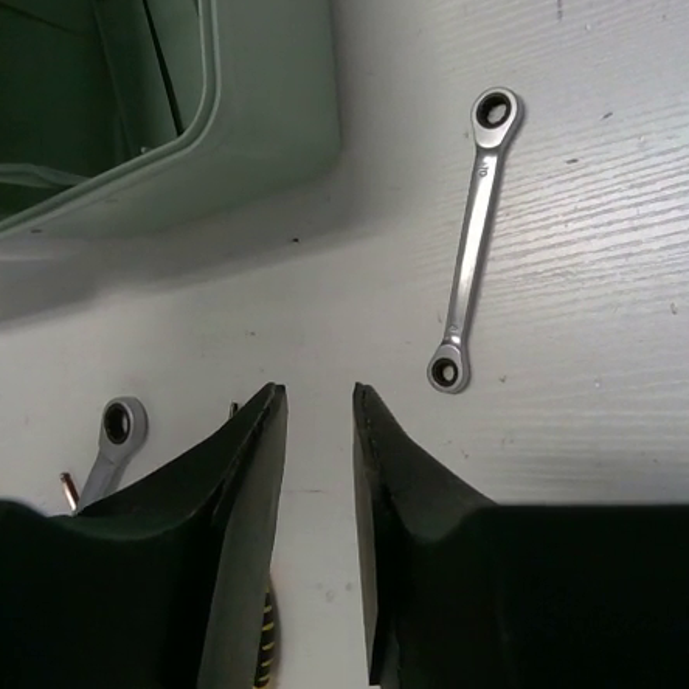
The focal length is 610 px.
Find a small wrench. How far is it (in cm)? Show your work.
Location: (475, 242)
Endpoints: (440, 391), (502, 87)
Span in the image = √((502 - 440)² + (391 - 87)²) = 310 px
Actual span ≈ 14.0 cm
Depth = focal length · actual span / span in the image = 610 · 14.0 / 310 = 27.5 cm
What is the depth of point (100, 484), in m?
0.441
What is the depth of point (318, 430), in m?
0.331
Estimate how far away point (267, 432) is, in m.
0.124
